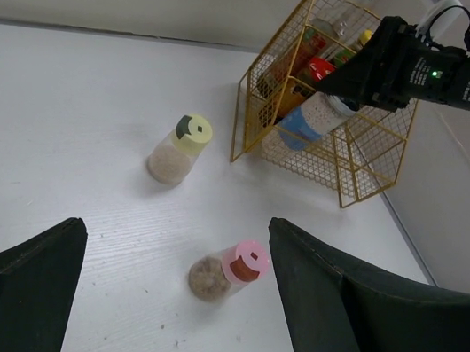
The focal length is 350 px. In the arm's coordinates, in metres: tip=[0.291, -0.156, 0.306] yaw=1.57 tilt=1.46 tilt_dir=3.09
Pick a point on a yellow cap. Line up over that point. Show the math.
Yellow cap: at (192, 133)
Spot straight below the gripper: (73, 332)
Error right in the picture ≈ 0.093 m
Error up in the picture ≈ 0.227 m
Picture right, in the arm's axes = (cos(yaw), sin(yaw)) = (cos(1.57), sin(1.57)) = (0.001, 1.000)
Picture up, in the arm's axes = (-sin(yaw), cos(yaw)) = (-1.000, 0.001)
Move = error right × picture right + error up × picture up = 0.093 × (0.001, 1.000) + 0.227 × (-1.000, 0.001) = (-0.227, 0.093) m
Goal = tip + move = (0.291, -0.156) + (-0.227, 0.093) = (0.064, -0.063) m
Distance to move = √((-0.227)² + 0.093²) = 0.245 m
Lined up to begin with (within 0.02 m)? 0.245 ≥ 0.02, so no
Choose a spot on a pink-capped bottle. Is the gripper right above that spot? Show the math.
Pink-capped bottle: at (212, 278)
Spot straight below the gripper: (73, 332)
Error right in the picture ≈ 0.167 m
Error up in the picture ≈ 0.077 m
Picture right, in the arm's axes = (cos(yaw), sin(yaw)) = (cos(1.57), sin(1.57)) = (0.001, 1.000)
Picture up, in the arm's axes = (-sin(yaw), cos(yaw)) = (-1.000, 0.001)
Move = error right × picture right + error up × picture up = 0.167 × (0.001, 1.000) + 0.077 × (-1.000, 0.001) = (-0.077, 0.167) m
Goal = tip + move = (0.291, -0.156) + (-0.077, 0.167) = (0.214, 0.011) m
Distance to move = √((-0.077)² + 0.167²) = 0.184 m
Lined up (within 0.02 m)? 0.184 ≥ 0.02, so no
